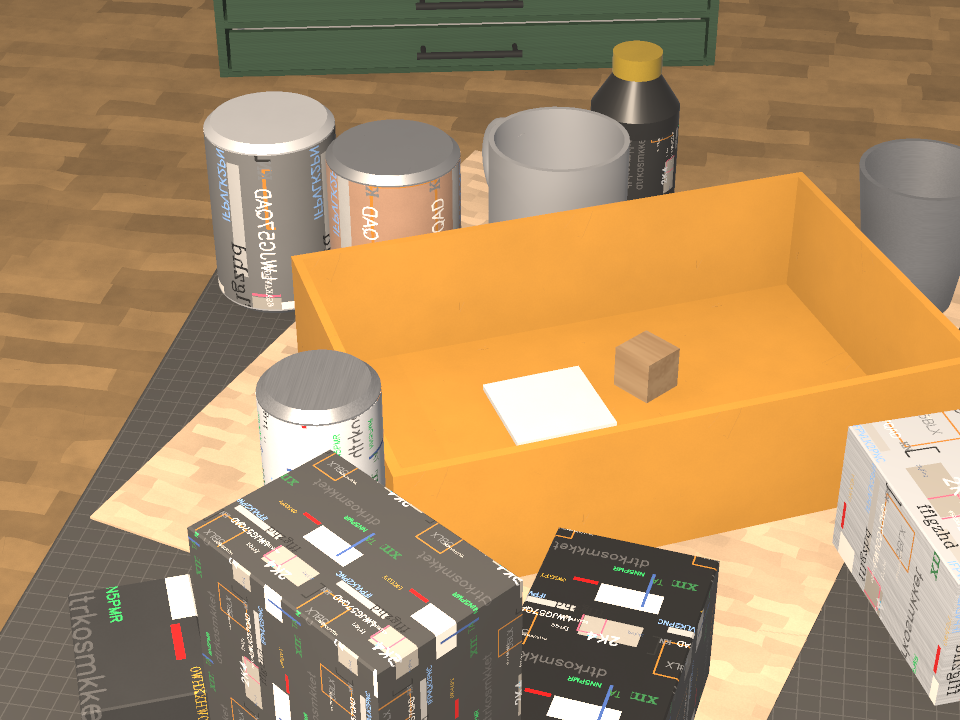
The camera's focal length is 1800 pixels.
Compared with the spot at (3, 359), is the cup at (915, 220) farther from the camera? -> Nope.
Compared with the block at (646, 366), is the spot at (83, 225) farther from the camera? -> Yep.
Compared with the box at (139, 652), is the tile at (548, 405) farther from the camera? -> Yep.
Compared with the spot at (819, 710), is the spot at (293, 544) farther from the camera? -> Nope.
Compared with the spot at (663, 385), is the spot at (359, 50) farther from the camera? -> Yep.
